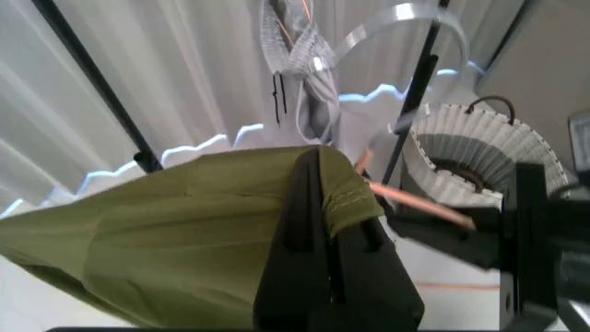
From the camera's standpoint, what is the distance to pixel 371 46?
1.472 m

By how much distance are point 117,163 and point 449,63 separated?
6.360 ft

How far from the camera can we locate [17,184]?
1.308 m

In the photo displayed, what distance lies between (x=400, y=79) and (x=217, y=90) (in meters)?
1.029

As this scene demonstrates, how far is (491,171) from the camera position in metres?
1.169

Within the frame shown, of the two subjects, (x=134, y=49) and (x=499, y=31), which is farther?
(x=499, y=31)

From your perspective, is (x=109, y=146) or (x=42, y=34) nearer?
(x=42, y=34)

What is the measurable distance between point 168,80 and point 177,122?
23.9 cm

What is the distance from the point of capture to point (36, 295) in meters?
1.200

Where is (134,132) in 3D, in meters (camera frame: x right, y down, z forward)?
(-0.307, -0.067, 0.575)

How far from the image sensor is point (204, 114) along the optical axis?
147.4cm

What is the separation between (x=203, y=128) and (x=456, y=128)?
3.807ft

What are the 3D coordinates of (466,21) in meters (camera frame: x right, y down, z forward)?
(0.896, -0.749, 1.521)

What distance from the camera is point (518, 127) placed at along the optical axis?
39.14 inches

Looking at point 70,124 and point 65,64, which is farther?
point 70,124

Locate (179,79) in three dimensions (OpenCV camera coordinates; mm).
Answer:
(-488, -375, 1279)

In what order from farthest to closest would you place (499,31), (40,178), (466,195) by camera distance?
(499,31) > (40,178) > (466,195)

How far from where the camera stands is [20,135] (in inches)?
46.10

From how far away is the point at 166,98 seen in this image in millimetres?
1324

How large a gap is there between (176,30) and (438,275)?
1.385 metres

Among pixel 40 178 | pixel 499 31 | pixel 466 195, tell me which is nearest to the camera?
pixel 466 195

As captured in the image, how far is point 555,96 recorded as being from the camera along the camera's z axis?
1.378m

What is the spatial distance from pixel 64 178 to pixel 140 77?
64.5 cm
